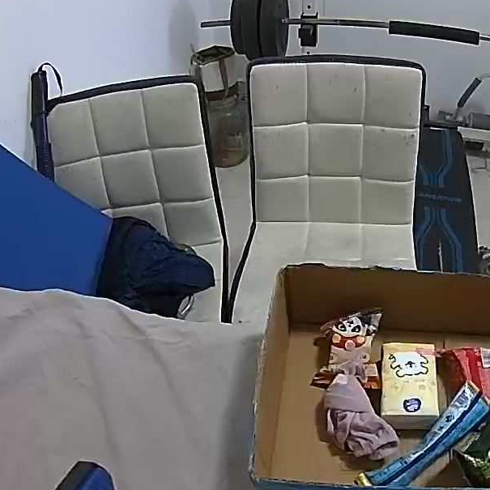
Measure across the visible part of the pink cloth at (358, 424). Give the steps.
Real span ≈ 9.6 cm
Endpoints: (336, 375), (374, 457)
Span in pixels = sqrt((374 - 336)^2 + (457 - 375)^2) = 90 px
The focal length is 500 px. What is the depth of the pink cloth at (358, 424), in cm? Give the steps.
Distance from the camera = focal length * real span / span in pixels = 500 * 9.6 / 90 = 53.3 cm
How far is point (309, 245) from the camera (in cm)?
114.2
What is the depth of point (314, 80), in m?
0.943
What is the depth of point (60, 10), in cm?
85.0
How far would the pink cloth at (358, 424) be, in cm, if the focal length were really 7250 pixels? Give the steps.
Distance from the camera = focal length * real span / span in pixels = 7250 * 9.6 / 90 = 773.3 cm
